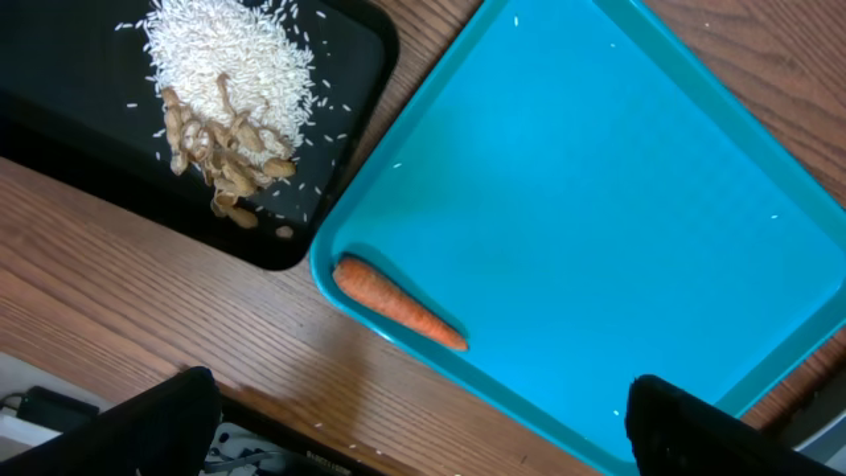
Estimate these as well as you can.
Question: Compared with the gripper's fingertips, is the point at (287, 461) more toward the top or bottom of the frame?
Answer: Bottom.

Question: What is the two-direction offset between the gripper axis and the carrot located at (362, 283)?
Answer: Left by 45 millimeters and down by 99 millimeters.

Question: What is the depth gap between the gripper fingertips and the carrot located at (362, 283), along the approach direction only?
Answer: 202 millimeters.

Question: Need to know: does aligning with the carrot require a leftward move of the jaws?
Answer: Yes.

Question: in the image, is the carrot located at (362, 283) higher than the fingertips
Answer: Yes.

